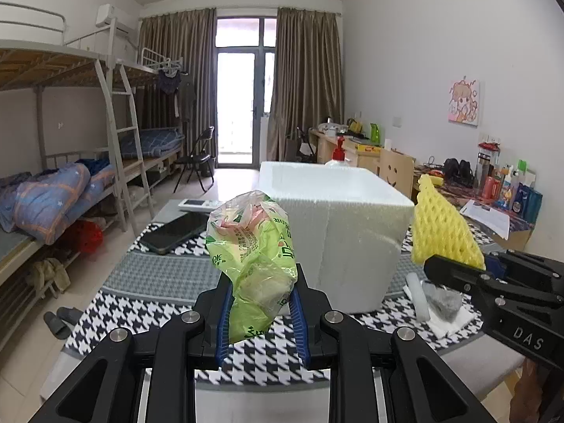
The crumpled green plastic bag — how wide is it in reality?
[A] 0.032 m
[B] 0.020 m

A

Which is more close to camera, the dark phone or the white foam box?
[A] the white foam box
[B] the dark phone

A

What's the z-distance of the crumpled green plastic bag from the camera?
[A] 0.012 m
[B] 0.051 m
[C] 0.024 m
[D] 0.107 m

D

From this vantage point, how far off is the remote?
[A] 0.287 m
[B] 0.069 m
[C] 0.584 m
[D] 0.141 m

C

